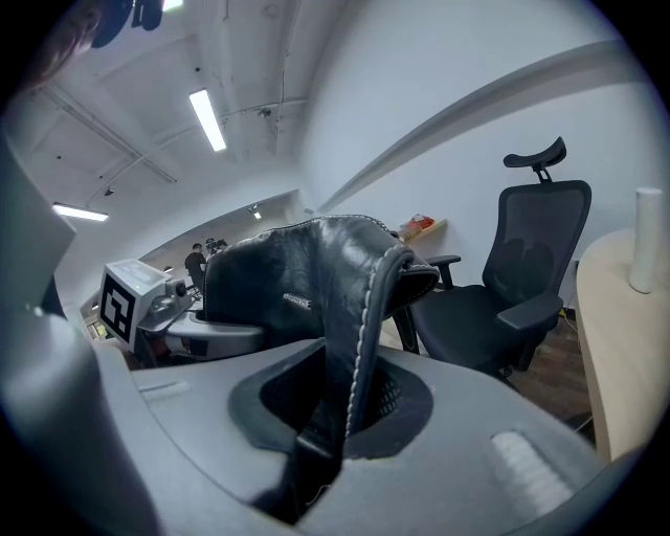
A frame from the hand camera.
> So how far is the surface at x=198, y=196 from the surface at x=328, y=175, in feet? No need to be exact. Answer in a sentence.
The surface at x=328, y=175 lies at a distance from the surface at x=198, y=196 of about 10 feet.
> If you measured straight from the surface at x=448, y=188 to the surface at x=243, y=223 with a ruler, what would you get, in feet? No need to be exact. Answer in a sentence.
In the real scene, the surface at x=448, y=188 and the surface at x=243, y=223 are separated by 15 feet, point to point.
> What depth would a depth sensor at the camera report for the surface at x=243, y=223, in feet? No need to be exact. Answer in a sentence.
The estimated depth of the surface at x=243, y=223 from the camera is 13 feet.
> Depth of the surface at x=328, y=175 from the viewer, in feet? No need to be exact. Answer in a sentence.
The distance from the camera to the surface at x=328, y=175 comes out to 7 feet.
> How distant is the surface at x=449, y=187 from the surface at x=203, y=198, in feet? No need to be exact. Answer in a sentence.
The Euclidean distance from the surface at x=203, y=198 to the surface at x=449, y=187 measures 14 feet.
